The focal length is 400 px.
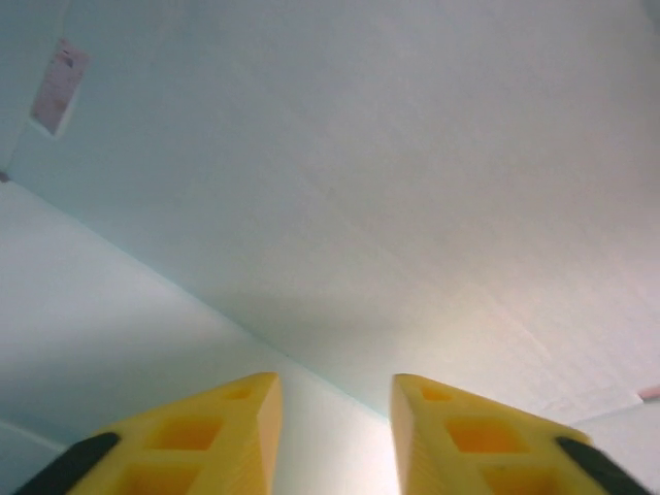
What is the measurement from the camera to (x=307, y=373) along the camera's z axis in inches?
4.57

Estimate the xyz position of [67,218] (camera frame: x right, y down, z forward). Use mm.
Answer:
(-66, -7, 99)

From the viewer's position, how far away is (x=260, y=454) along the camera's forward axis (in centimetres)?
7.5

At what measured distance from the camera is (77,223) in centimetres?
10.1

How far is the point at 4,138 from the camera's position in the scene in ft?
0.304

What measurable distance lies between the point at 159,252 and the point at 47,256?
0.024 meters

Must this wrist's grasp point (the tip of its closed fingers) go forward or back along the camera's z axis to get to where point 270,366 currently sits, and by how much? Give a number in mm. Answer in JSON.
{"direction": "forward", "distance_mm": 19}

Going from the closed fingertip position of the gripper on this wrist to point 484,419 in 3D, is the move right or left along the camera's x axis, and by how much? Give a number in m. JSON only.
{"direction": "right", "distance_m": 0.026}

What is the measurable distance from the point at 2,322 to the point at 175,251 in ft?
0.124

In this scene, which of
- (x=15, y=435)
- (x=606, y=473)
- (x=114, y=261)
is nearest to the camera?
(x=606, y=473)

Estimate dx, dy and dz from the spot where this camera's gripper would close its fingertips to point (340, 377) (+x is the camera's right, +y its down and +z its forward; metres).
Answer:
(0.002, 0.004, 0.024)

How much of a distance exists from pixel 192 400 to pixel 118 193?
2.16 inches

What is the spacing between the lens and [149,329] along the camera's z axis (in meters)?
0.098

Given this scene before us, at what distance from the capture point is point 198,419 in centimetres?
7.0

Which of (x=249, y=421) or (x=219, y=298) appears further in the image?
(x=219, y=298)

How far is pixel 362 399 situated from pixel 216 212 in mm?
70

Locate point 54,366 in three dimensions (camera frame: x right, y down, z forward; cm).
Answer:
(-5.8, 2.5, 8.4)

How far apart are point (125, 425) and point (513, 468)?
0.061m

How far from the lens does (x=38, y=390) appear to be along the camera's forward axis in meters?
0.081

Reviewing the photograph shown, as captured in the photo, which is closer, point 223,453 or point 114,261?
point 223,453

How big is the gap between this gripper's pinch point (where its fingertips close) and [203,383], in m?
0.034

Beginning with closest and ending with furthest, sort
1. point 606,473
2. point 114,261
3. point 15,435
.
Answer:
point 606,473, point 15,435, point 114,261

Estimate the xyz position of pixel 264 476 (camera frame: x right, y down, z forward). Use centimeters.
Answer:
(-1.3, 4.6, 7.9)

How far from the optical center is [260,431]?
0.074 m

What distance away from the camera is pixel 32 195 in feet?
0.312

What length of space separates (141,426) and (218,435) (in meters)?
0.013

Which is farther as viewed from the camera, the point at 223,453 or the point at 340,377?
the point at 340,377
